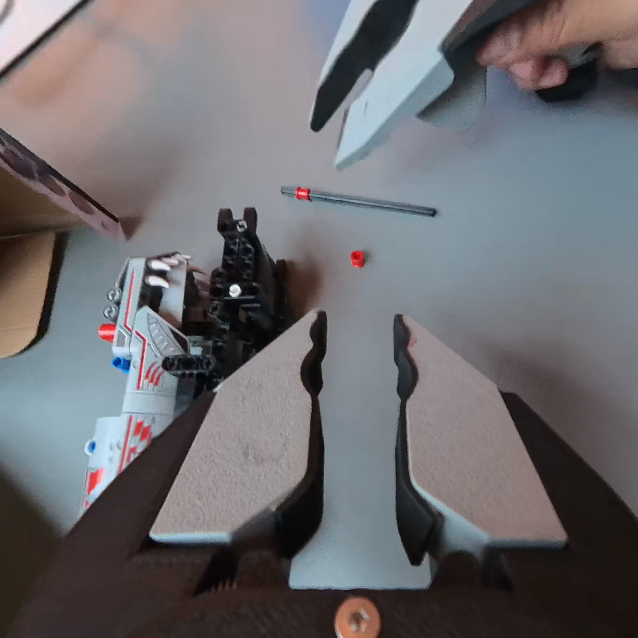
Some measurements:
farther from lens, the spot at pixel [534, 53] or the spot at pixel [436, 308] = spot at pixel [436, 308]
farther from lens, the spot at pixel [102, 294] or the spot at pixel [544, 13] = spot at pixel [102, 294]
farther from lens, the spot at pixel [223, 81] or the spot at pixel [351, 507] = spot at pixel [223, 81]
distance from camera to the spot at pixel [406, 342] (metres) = 0.11
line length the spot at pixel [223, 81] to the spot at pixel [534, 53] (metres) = 0.22
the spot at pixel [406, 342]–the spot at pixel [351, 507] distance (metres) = 0.11
